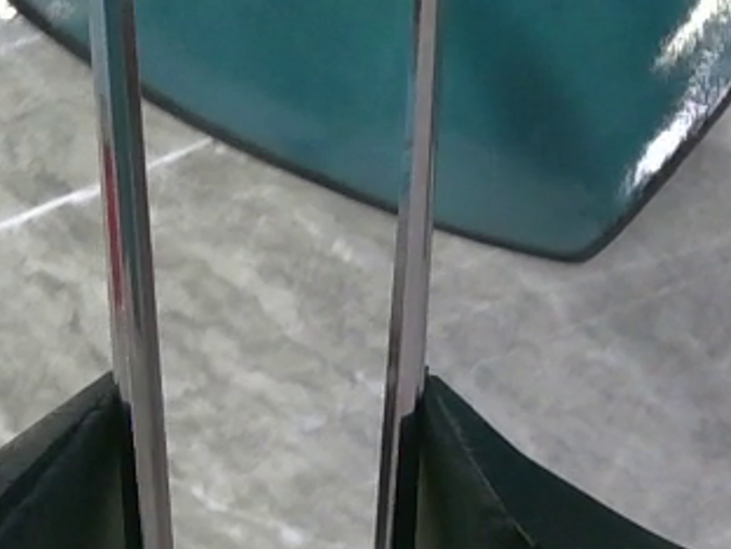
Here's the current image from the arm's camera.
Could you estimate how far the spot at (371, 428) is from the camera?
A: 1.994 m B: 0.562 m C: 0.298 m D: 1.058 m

C: 0.298 m

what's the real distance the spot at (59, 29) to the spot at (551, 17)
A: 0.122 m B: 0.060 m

A: 0.122 m

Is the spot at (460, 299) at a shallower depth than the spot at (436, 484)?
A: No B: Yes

A: No

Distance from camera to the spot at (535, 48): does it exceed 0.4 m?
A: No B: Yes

A: No

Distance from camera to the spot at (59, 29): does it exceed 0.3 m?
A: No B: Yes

A: No

